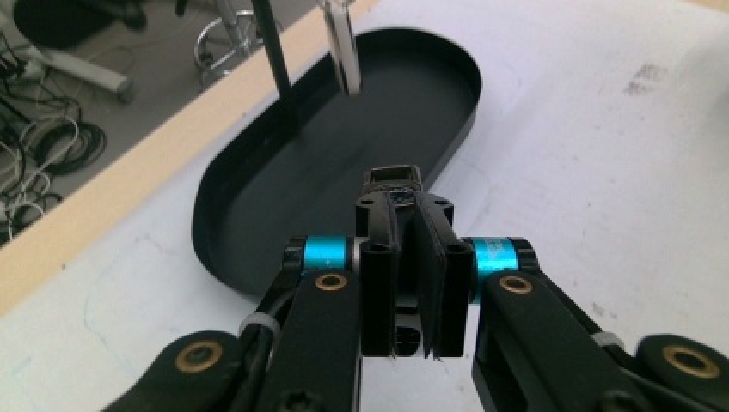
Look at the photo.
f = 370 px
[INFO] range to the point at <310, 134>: 35 centimeters
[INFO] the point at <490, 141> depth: 33 centimeters
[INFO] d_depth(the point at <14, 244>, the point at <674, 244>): 7 centimeters
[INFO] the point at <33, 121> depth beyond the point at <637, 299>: 102 centimeters
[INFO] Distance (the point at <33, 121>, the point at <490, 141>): 159 centimeters
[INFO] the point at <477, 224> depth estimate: 29 centimeters
